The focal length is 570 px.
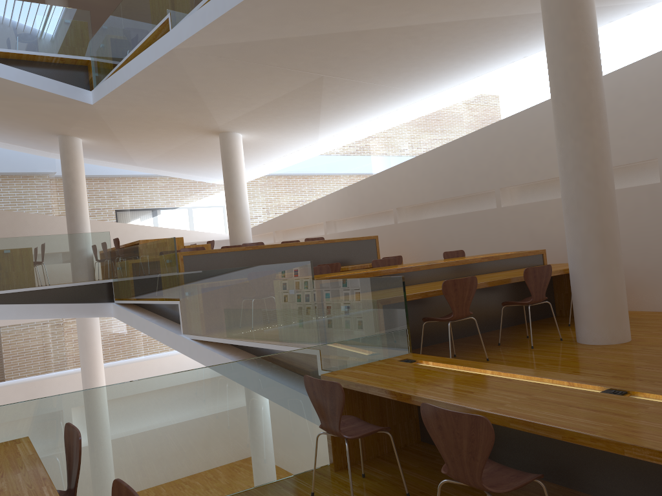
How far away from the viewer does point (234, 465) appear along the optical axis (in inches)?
133

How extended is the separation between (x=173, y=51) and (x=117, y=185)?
312 inches

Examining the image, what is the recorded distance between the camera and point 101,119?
32.8ft

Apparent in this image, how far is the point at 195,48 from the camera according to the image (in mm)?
6662

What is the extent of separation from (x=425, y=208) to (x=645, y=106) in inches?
151

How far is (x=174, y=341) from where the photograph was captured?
727 cm

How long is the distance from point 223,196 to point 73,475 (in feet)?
43.2

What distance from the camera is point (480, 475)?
86.8 inches

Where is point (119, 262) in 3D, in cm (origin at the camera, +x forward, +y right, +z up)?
(884, -327, -22)

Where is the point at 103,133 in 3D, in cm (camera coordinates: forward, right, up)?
(1098, -437, 220)

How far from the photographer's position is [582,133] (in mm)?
4772

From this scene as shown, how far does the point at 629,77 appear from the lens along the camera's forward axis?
6264 millimetres

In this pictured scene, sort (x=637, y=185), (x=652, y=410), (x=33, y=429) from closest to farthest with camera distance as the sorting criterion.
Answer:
(x=652, y=410) → (x=33, y=429) → (x=637, y=185)

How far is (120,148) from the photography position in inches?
481

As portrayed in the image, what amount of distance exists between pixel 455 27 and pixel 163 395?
510 cm

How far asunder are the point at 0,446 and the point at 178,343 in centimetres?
450

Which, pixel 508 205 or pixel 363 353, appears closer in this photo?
pixel 363 353

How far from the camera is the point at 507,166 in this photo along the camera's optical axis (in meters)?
7.71

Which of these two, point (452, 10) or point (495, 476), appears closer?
point (495, 476)

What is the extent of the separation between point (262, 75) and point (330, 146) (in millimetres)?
3842

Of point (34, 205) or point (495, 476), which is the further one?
point (34, 205)

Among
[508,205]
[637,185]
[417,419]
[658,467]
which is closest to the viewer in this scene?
[658,467]

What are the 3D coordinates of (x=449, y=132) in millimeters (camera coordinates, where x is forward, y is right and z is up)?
(8690, 1798, 1759)
